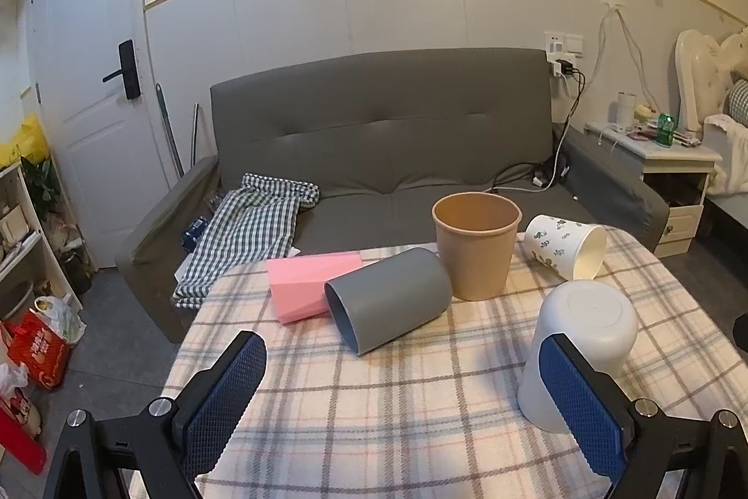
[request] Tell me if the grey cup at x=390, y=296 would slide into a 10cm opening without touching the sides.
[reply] yes
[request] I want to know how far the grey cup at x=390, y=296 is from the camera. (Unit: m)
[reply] 0.282
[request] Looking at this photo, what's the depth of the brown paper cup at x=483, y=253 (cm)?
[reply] 31.5
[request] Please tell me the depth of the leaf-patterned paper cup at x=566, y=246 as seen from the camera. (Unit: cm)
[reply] 32.9
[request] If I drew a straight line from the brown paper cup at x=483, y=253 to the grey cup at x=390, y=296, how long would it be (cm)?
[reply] 9.8
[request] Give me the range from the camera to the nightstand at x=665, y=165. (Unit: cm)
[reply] 88.8
